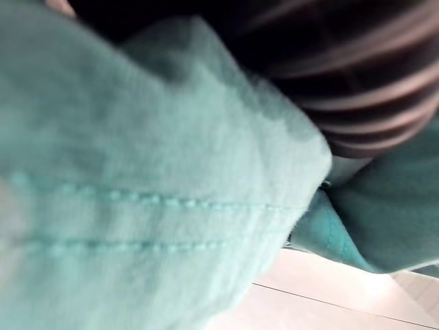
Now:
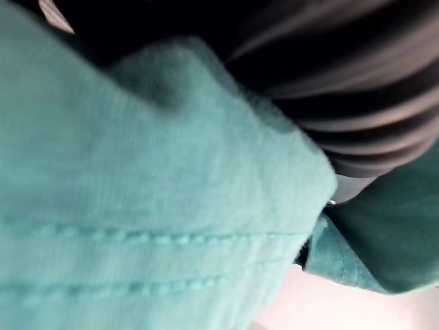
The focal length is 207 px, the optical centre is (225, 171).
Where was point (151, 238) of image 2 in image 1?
moved
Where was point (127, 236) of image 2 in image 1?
moved
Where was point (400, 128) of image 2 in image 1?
on the gripper
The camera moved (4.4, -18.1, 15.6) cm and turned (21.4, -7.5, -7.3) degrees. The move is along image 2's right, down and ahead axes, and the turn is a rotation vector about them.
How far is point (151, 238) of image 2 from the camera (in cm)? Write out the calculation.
In image 1: it moved, so can't triangulate
Depth by eye ≈ 6.3 cm
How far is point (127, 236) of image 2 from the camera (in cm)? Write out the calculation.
In image 1: it moved, so can't triangulate
Depth by eye ≈ 5.8 cm
